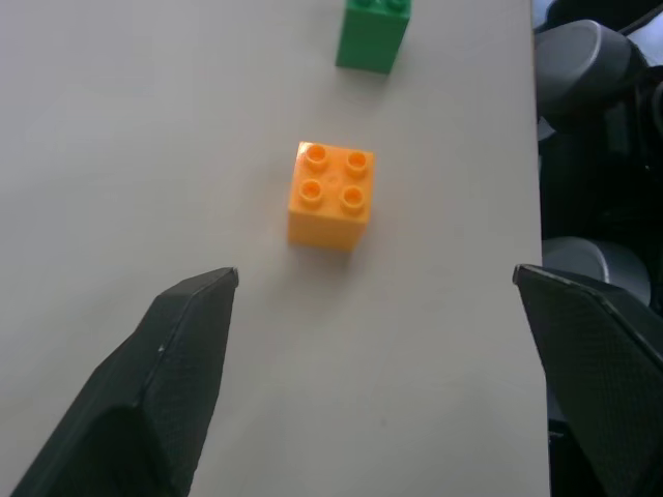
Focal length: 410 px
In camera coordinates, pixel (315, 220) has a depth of 15.9 centimetres.
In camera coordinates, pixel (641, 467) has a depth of 6.3 centimetres.
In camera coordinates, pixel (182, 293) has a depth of 7.6 centimetres.
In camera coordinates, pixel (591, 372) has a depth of 7.2 centimetres.
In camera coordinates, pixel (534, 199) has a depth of 20.4 centimetres.
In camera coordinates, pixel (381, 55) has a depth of 20.9 centimetres.
